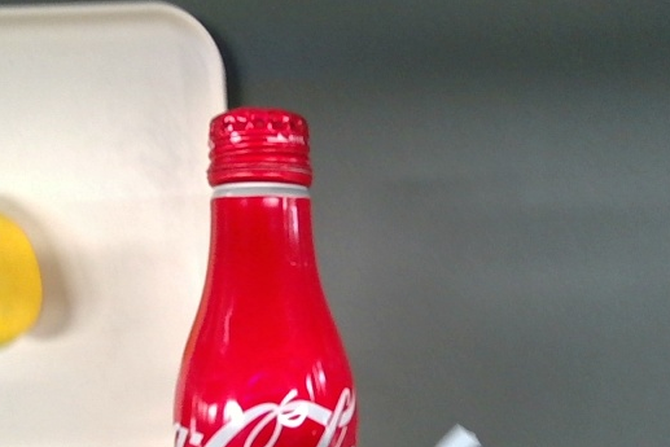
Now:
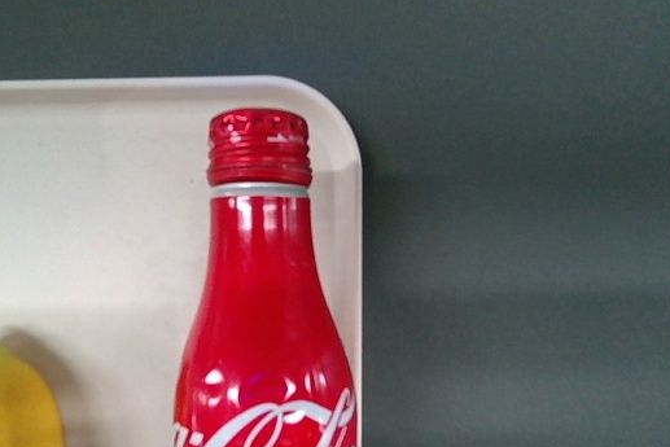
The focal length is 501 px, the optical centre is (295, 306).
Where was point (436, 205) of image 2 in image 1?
[284, 96]
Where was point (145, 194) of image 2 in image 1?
[77, 94]
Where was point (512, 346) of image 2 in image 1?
[342, 196]
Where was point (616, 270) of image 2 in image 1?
[412, 140]
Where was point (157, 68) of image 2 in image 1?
out of view
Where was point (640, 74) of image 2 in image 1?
out of view
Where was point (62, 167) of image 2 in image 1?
[15, 74]
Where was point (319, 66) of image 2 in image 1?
out of view
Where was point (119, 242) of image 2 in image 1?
[63, 130]
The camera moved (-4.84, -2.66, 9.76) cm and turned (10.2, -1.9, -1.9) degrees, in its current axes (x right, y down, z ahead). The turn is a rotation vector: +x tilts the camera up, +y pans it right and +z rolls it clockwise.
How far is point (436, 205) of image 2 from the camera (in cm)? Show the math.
In image 1: (284, 96)
Lens distortion: small
Without the rotation = (284, 96) rotated by (-10.2, 1.9, 1.9) degrees = (306, 195)
Parallax in x = 306 - 436 = -130 px
Pixels from centre = 306 - 295 = 11 px
Depth = (focal length * move right - pixels from centre * move ahead) / parallax = (501 * (-4.84) - 11 * 9.76) / (-130) = (-2424.84 - 107.36) / (-130) = -2532.2 / (-130) = 19.5 cm
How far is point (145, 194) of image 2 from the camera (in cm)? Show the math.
In image 1: (77, 94)
Lens distortion: small
Without the rotation = (77, 94) rotated by (-10.2, 1.9, 1.9) degrees = (113, 189)
Parallax in x = 113 - 145 = -32 px
Pixels from centre = 113 - 295 = -182 px
Depth = (focal length * move right - pixels from centre * move ahead) / parallax = (501 * (-4.84) - (-182) * 9.76) / (-32) = (-2424.84 - (-1776.32)) / (-32) = -648.52 / (-32) = 20.3 cm
